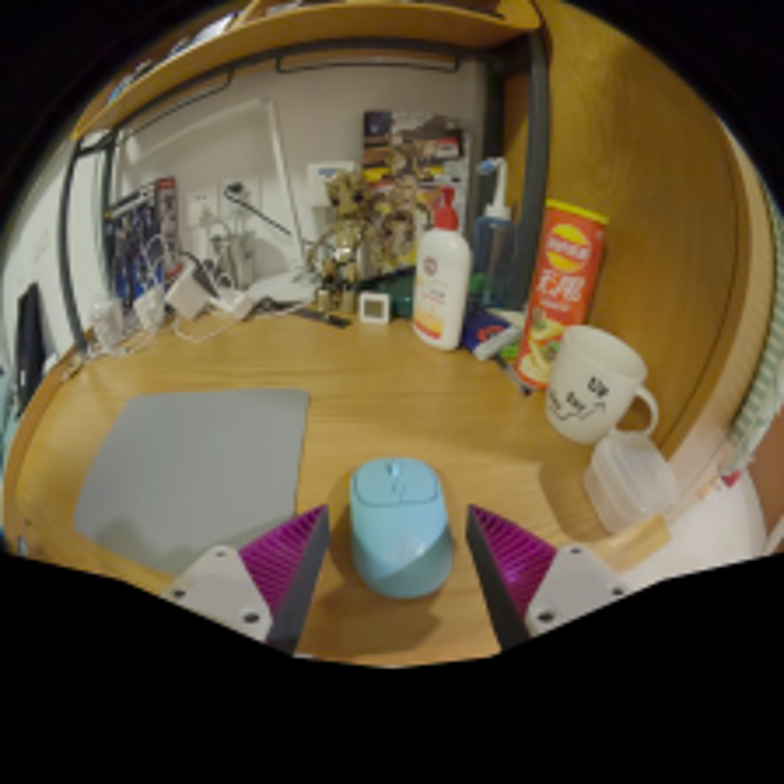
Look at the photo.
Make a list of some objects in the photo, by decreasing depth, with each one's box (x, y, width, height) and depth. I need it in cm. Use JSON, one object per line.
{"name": "gold robot figurine", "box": [308, 172, 66, 140], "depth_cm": 50.8}
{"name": "white power adapter", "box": [133, 287, 31, 45], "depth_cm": 43.9}
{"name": "white power adapter", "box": [164, 262, 46, 56], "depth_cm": 43.8}
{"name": "white power adapter", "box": [210, 290, 46, 32], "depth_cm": 43.4}
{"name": "small white square device", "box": [357, 290, 35, 32], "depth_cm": 43.1}
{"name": "blue pump bottle", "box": [469, 158, 45, 154], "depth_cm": 39.2}
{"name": "white pump bottle", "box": [413, 186, 59, 164], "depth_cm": 31.6}
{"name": "red chip can", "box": [514, 200, 95, 188], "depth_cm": 24.7}
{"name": "white mug", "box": [546, 326, 112, 118], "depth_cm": 21.7}
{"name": "gray mouse pad", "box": [74, 388, 234, 186], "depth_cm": 21.4}
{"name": "blue computer mouse", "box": [350, 458, 102, 140], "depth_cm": 18.0}
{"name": "clear plastic container", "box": [584, 430, 95, 102], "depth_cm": 17.4}

